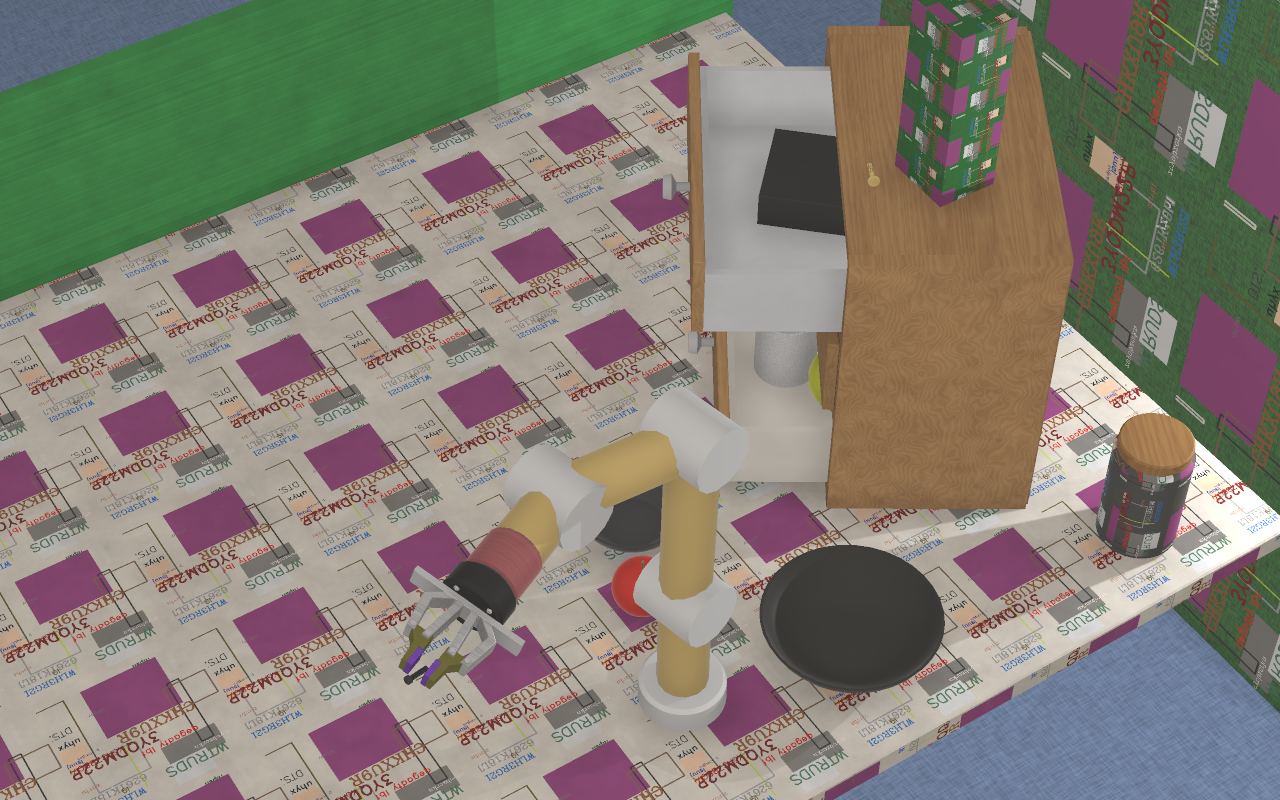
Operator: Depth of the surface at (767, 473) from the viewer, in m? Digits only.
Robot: 2.49
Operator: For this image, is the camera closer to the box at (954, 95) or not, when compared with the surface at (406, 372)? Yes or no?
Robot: yes
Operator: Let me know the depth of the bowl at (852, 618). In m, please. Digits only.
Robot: 2.39
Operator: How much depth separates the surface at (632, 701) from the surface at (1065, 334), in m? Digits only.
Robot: 0.36
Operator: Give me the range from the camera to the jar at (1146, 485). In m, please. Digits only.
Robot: 2.36
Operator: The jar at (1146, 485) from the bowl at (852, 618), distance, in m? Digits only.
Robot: 0.33
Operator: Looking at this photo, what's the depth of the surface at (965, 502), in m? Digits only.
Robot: 2.49
